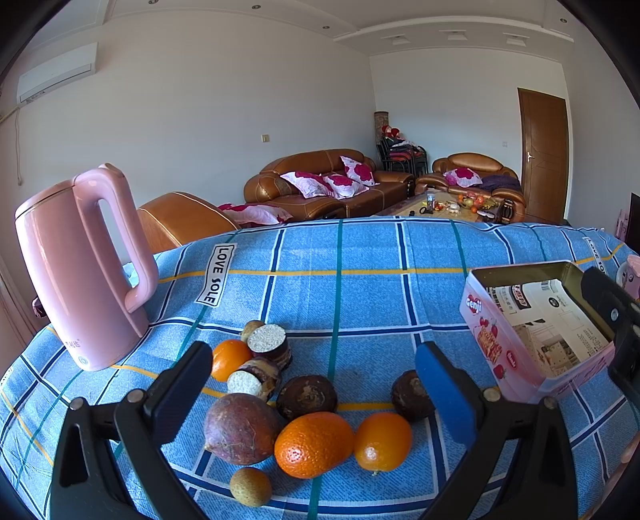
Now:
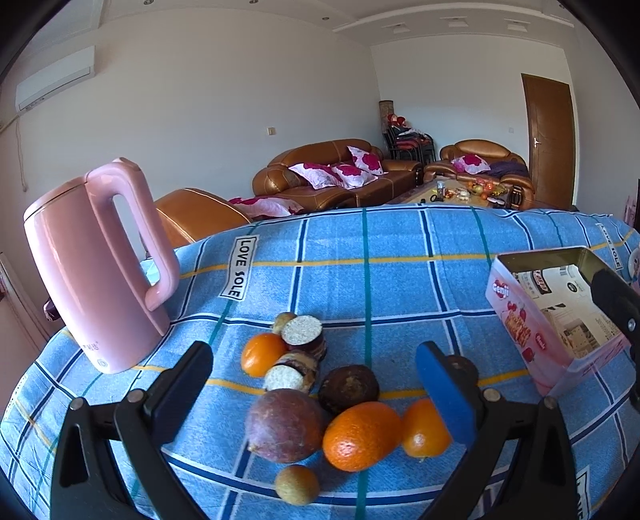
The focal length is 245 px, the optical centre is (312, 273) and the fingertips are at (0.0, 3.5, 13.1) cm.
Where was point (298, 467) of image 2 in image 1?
[252, 470]
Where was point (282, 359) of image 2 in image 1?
[244, 365]
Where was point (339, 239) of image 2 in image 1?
[313, 250]
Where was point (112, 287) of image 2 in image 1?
[94, 288]
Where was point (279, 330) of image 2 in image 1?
[245, 337]
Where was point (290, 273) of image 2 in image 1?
[263, 282]
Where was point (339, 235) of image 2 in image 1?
[314, 246]
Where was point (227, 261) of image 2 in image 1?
[205, 268]
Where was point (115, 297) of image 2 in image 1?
[97, 298]
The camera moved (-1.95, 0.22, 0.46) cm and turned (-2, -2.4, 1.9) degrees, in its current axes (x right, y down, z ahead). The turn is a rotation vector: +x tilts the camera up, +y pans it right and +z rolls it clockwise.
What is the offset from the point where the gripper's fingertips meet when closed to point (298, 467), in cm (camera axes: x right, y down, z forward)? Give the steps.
Same point in image 1: (252, 470)
Lens distortion: too large to triangulate
Depth ≈ 10.8 cm
Right of the camera ≈ -0.8 cm
Down from the camera ≈ 11.1 cm
Offset = (right, down, depth) − fingertips = (-0.8, 11.1, 10.8) − (0.0, 3.5, 13.1) = (-0.8, 7.6, -2.3) cm
Between the fingers? no
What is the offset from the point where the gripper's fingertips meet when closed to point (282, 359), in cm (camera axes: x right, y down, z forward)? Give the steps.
Same point in image 1: (244, 365)
Lens distortion: too large to triangulate
Depth ≈ 16.6 cm
Right of the camera ≈ -2.1 cm
Down from the camera ≈ 6.1 cm
Offset = (right, down, depth) − fingertips = (-2.1, 6.1, 16.6) − (0.0, 3.5, 13.1) = (-2.1, 2.6, 3.5) cm
Between the fingers? no
